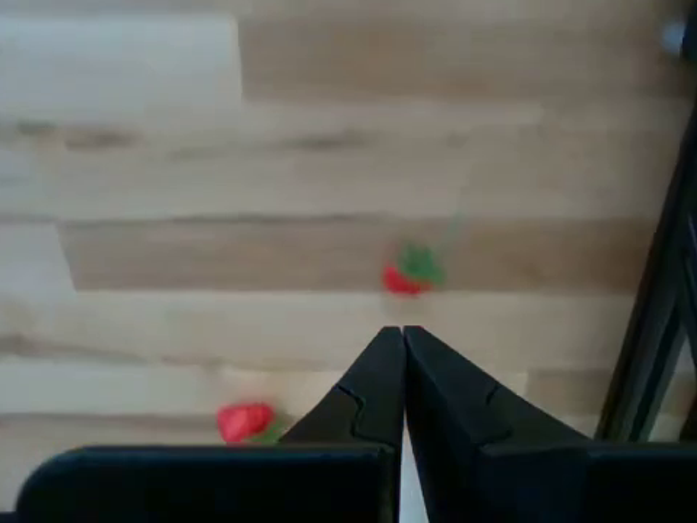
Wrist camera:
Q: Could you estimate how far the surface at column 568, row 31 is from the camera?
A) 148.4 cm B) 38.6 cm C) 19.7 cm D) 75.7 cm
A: C)
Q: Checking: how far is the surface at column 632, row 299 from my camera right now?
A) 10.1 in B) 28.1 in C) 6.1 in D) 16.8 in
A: A)
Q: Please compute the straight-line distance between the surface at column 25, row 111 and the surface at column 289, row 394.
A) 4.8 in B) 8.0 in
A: B)
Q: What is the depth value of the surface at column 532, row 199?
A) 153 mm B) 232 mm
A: B)
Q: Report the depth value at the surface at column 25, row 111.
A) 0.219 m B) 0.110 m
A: A)
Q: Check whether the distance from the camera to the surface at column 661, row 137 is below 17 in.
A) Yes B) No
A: A)
